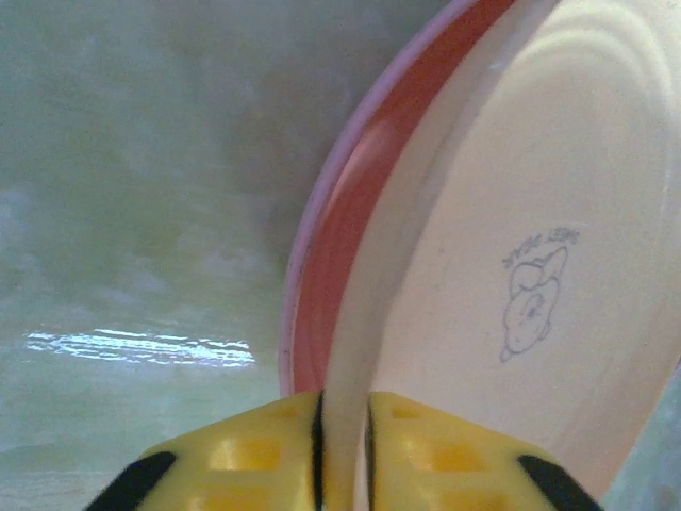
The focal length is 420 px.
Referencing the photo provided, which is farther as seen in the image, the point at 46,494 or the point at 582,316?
the point at 582,316

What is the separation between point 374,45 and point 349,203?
0.138 feet

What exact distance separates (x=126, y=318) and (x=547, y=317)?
0.124 m

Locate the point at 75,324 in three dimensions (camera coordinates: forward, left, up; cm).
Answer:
(10.2, 6.5, -1.7)

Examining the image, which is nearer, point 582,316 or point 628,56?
point 628,56

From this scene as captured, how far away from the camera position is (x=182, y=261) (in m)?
0.108

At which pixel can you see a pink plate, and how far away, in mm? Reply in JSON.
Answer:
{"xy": [341, 235], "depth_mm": 121}

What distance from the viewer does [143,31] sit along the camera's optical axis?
8.7 cm

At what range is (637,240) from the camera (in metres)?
0.145

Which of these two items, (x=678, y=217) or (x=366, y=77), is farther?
(x=678, y=217)

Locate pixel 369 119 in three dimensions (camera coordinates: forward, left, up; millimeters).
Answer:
(114, -8, 37)

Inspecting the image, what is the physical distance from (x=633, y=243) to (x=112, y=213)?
16.3 centimetres

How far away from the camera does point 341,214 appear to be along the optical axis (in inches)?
4.69

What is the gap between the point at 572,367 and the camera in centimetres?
14.4

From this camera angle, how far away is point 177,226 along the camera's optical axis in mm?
104

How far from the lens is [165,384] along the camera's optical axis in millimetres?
118

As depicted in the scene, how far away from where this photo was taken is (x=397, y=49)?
11.2 cm

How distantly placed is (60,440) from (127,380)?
0.023 m
